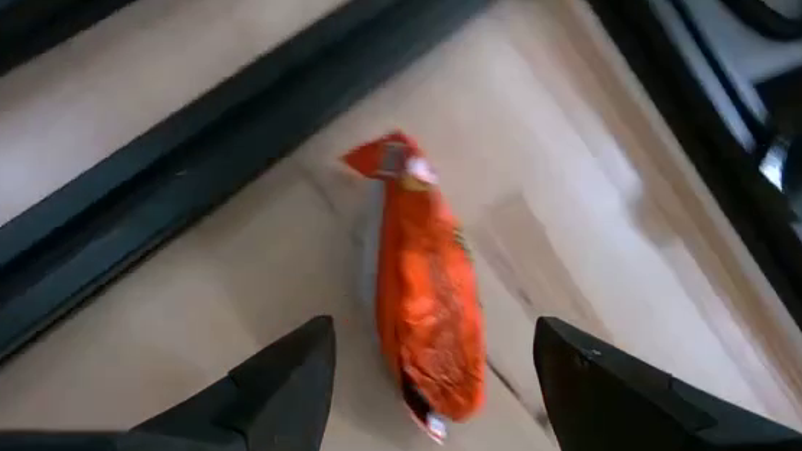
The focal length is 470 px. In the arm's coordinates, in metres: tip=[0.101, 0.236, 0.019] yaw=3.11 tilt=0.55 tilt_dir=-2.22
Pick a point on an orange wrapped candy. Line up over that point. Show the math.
Orange wrapped candy: pixel (431, 307)
Where the gripper would land: (423, 338)
Offset right in the image ≈ 0.003 m
Offset up in the image ≈ 0.008 m
Image right, in the arm's axes = (cos(yaw), sin(yaw)) = (cos(3.11), sin(3.11)) = (-1.000, 0.032)
Image up, in the arm's axes = (-sin(yaw), cos(yaw)) = (-0.032, -1.000)
Move = offset right * image right + offset up * image up = 0.003 * (-1.000, 0.032) + 0.008 * (-0.032, -1.000) = (-0.003, -0.008) m
Target = tip + move = (0.101, 0.236) + (-0.003, -0.008) = (0.098, 0.228) m
Length of the move = sqrt((-0.003)^2 + (-0.008)^2) = 0.009 m
Lined up before moving (within 0.02 m)? 0.009 < 0.02, so yes
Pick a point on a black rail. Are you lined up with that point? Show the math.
Black rail: pixel (221, 125)
Where the gripper would land: (423, 338)
Offset right in the image ≈ -0.050 m
Offset up in the image ≈ 0.055 m
Image right, in the arm's axes = (cos(yaw), sin(yaw)) = (cos(3.11), sin(3.11)) = (-1.000, 0.032)
Image up, in the arm's axes = (-sin(yaw), cos(yaw)) = (-0.032, -1.000)
Move = offset right * image right + offset up * image up = -0.050 * (-1.000, 0.032) + 0.055 * (-0.032, -1.000) = (0.048, -0.057) m
Target = tip + move = (0.101, 0.236) + (0.048, -0.057) = (0.149, 0.179) m
Length of the move = sqrt(0.048^2 + (-0.057)^2) = 0.075 m
Lined up (within 0.02 m)? 0.075 >= 0.02, so no
